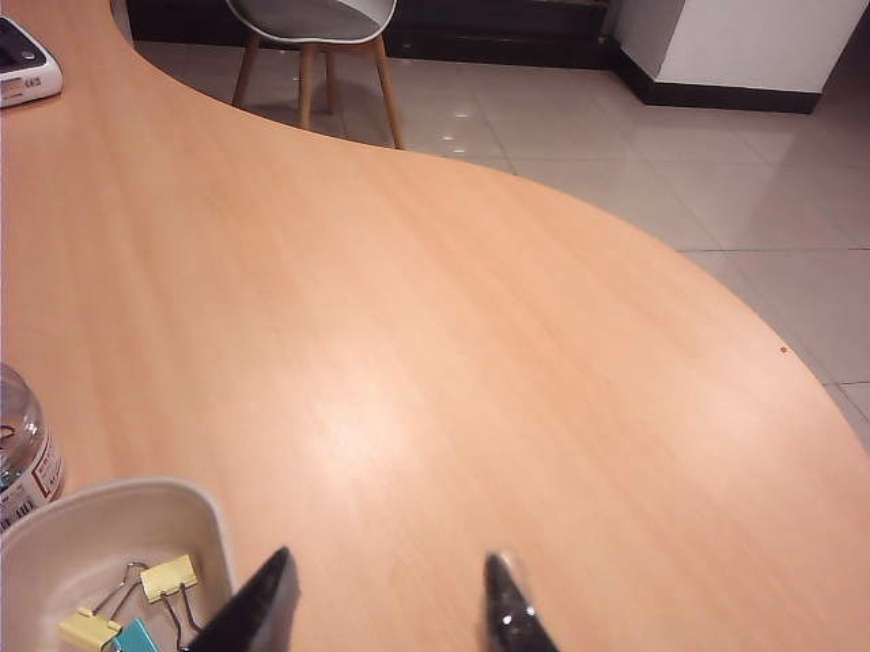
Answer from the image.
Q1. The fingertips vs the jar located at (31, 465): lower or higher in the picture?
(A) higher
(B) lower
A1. B

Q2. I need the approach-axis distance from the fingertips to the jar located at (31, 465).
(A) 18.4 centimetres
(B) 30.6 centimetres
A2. A

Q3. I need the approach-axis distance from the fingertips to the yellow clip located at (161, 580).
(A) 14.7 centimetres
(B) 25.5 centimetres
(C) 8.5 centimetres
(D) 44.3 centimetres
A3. A

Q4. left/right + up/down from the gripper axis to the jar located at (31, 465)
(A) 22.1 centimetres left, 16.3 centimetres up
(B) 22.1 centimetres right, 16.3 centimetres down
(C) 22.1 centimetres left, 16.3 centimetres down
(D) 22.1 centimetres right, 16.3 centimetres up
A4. C

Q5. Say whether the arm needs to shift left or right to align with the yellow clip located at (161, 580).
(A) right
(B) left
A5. B

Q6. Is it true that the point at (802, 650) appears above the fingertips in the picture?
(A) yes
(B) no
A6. B

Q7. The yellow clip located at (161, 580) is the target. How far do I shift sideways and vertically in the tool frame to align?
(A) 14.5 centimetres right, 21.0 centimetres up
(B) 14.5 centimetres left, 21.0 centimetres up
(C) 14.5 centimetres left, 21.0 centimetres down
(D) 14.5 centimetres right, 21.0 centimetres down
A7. C

